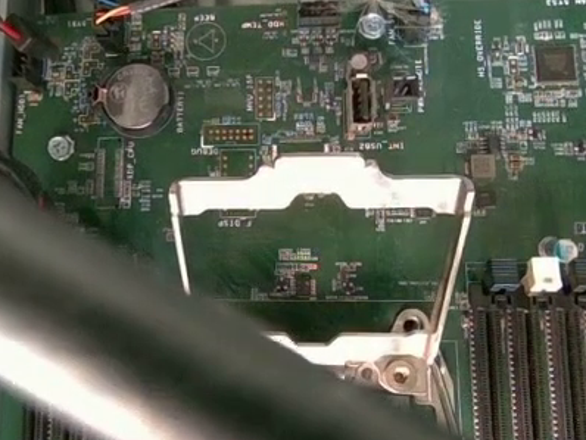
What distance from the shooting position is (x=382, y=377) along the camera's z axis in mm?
160

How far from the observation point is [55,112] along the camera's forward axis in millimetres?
172

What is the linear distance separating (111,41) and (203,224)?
0.201ft

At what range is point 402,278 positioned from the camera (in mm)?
169

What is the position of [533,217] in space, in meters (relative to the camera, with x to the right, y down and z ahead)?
(0.067, -0.001, 0.171)

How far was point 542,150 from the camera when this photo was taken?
17.3 cm

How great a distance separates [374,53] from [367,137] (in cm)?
2.6

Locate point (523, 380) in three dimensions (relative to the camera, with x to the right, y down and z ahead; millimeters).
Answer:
(60, 42, 163)

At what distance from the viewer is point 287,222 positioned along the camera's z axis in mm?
170

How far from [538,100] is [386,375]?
0.295ft

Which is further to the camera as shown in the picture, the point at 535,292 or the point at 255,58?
the point at 255,58

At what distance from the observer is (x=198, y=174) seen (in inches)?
6.71

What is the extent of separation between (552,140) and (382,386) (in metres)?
0.09

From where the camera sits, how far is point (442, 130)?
173mm

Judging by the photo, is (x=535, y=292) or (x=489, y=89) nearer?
(x=535, y=292)

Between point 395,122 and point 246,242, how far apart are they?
0.06 m

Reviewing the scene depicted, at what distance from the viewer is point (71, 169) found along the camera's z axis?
6.70 inches

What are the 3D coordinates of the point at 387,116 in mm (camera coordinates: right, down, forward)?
(27, -30, 173)

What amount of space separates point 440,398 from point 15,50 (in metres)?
0.16

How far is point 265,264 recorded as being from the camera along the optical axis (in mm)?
169
